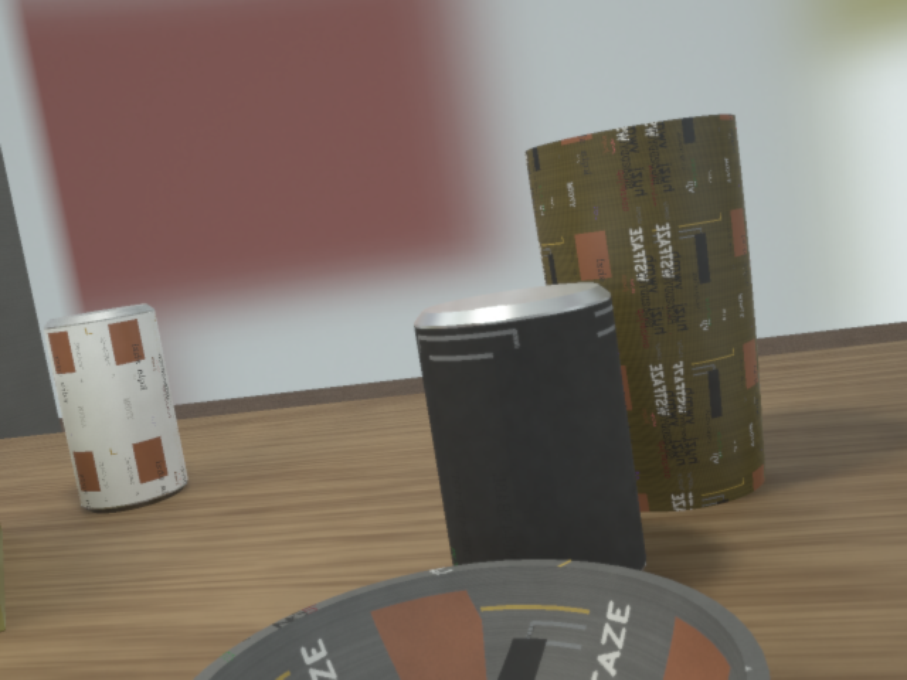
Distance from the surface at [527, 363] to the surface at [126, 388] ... 0.328 m
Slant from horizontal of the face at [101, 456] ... 90°
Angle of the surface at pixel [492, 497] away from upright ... 0°
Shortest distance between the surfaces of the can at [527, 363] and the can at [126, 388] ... 0.263 m
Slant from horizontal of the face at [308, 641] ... 66°
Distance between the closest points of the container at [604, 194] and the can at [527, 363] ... 0.033 m
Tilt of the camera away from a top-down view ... 83°
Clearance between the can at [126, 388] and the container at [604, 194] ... 0.261 m
